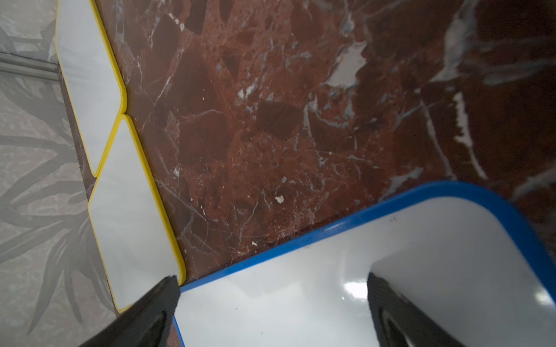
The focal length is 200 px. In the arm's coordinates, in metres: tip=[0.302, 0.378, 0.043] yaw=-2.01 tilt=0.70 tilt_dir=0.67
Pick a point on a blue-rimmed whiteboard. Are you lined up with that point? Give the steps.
Blue-rimmed whiteboard: pixel (288, 298)
Going straight down, the gripper lands at: (303, 255)
Offset right in the picture ~ -0.011 m
Offset up in the picture ~ -0.034 m
Picture right, in the arm's axes = (cos(yaw), sin(yaw)) = (cos(-2.01), sin(-2.01)) = (-0.425, -0.905)
Picture up, in the arm's axes = (-sin(yaw), cos(yaw)) = (0.905, -0.425)
Move = offset right * picture right + offset up * picture up = -0.011 * (-0.425, -0.905) + (-0.034) * (0.905, -0.425) = (-0.026, 0.024) m
New position = tip + move = (0.302, 0.378) + (-0.026, 0.024) = (0.276, 0.402) m
Distance to move = sqrt((-0.026)**2 + 0.024**2) = 0.035 m
Lined up (within 0.02 m)? 0.035 >= 0.02, so no
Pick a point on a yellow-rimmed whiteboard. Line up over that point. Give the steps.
Yellow-rimmed whiteboard: pixel (137, 245)
Going straight down, the gripper lands at: (303, 255)
Offset right in the picture ~ -0.251 m
Offset up in the picture ~ -0.072 m (as if seen from straight overhead; perspective puts the point's pixel above the landing spot)
Picture right, in the arm's axes = (cos(yaw), sin(yaw)) = (cos(-2.01), sin(-2.01)) = (-0.425, -0.905)
Picture up, in the arm's axes = (-sin(yaw), cos(yaw)) = (0.905, -0.425)
Move = offset right * picture right + offset up * picture up = -0.251 * (-0.425, -0.905) + (-0.072) * (0.905, -0.425) = (0.042, 0.258) m
New position = tip + move = (0.302, 0.378) + (0.042, 0.258) = (0.344, 0.636) m
Distance to move = sqrt(0.042**2 + 0.258**2) = 0.261 m
Already lined up (within 0.02 m)? 0.261 >= 0.02, so no
